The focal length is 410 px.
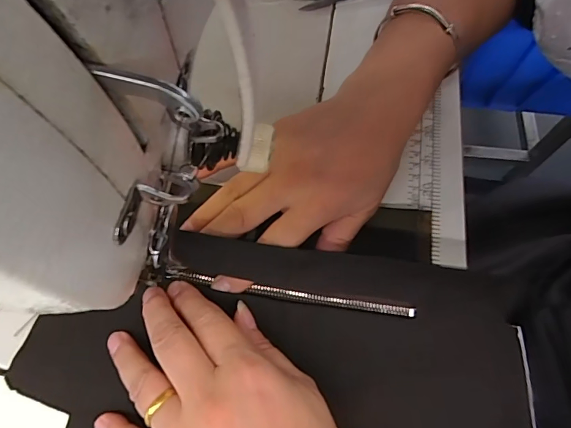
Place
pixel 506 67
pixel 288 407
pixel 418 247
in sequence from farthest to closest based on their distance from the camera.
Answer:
pixel 506 67, pixel 418 247, pixel 288 407

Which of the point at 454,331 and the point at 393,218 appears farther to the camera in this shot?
the point at 393,218

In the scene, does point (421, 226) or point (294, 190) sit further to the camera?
point (421, 226)

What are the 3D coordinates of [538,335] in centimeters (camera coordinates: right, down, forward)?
(22.7, 10.9, 37.6)

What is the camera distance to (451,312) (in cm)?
25.7

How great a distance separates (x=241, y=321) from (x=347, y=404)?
0.077 metres

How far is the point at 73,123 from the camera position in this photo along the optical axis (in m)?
0.089

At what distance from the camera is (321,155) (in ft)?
0.820

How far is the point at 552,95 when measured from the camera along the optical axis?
61.2cm

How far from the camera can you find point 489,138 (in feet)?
3.328

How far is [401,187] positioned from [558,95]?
47.6 centimetres

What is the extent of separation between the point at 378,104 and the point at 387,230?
0.281ft

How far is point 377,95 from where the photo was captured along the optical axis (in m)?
0.259

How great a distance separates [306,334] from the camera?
255 mm

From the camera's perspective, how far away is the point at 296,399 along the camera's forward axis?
0.672 feet

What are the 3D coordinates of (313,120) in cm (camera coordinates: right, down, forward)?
(1.9, -6.0, 26.2)

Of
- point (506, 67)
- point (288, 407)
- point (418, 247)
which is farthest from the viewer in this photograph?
point (506, 67)

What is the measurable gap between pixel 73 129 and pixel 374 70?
0.217 metres

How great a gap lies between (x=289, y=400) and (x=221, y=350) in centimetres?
4.1

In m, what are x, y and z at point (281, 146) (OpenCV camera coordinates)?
(-0.002, -0.043, 0.256)

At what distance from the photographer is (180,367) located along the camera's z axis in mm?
206

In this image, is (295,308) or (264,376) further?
(295,308)
